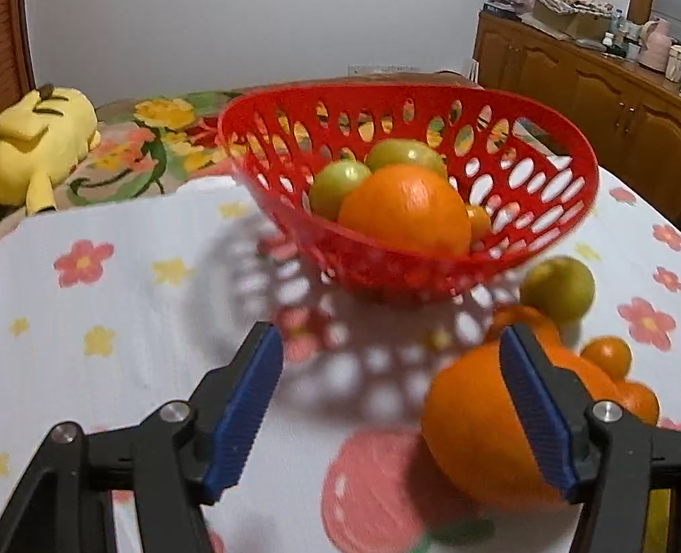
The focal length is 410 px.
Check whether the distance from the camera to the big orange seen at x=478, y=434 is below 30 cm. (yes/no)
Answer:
yes
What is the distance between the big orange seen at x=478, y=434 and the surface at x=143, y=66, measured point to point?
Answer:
216.0 cm
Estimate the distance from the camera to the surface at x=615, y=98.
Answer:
122.8 cm
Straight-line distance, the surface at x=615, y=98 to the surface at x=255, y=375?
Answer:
171.3 cm
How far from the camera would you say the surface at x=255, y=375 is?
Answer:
10.0 cm
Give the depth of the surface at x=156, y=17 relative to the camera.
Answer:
153.6 cm
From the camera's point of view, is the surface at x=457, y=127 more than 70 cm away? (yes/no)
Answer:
no
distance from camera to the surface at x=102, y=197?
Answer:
77.7 cm
